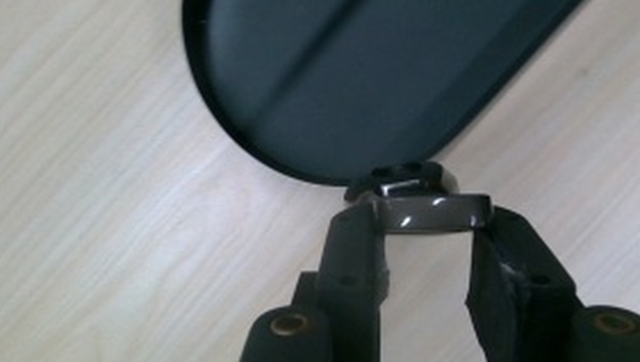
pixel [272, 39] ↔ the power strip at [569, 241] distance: No power strip in view.
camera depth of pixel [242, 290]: 28 cm.
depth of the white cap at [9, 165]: No white cap in view.
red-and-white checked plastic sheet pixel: Not in view.
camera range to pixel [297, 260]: 28 cm.
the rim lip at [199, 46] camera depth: 27 cm.
